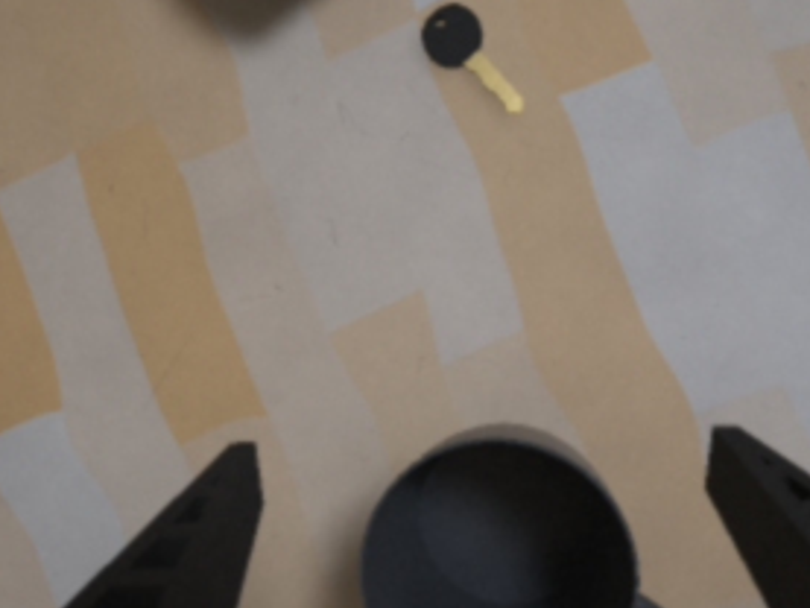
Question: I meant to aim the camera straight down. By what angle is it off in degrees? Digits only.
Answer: 10

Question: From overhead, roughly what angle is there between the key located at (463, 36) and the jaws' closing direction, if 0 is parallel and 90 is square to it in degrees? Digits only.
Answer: 42

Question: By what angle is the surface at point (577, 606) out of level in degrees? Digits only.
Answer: 85

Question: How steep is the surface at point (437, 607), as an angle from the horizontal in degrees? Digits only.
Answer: 85

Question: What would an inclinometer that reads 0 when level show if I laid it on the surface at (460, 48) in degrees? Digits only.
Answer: 2

